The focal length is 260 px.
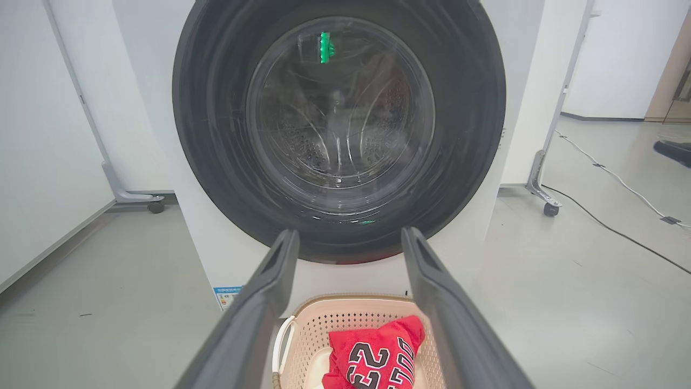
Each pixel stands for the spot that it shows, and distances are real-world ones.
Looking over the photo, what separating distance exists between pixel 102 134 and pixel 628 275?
1819mm

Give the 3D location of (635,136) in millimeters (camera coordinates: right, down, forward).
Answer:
(2438, -636, 2134)

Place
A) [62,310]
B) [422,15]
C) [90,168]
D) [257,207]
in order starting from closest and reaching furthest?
[422,15], [257,207], [62,310], [90,168]

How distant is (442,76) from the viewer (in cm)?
36.6

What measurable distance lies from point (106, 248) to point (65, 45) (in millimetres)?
673

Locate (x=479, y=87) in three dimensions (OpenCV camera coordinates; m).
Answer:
(0.180, -0.168, 0.358)

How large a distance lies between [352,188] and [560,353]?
1.887 ft

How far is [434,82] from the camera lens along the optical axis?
1.225ft

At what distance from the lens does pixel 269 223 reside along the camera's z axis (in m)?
0.455

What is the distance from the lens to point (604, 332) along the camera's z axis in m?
0.602

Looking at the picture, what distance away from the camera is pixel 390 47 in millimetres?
373

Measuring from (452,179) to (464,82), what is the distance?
0.465 feet

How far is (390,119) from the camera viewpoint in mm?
446

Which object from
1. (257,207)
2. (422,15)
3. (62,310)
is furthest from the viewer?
(62,310)

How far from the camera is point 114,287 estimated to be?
2.433 feet

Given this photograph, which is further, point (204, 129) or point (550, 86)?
point (550, 86)

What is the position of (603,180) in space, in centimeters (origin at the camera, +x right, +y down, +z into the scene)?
(136.6, -16.6, 137.1)

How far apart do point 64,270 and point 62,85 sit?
0.590 meters

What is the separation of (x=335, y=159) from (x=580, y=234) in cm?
101.3

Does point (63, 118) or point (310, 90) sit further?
point (63, 118)

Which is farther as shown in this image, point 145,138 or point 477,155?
point 145,138

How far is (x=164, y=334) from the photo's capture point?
0.612 metres

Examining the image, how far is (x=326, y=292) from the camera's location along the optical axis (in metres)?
0.583
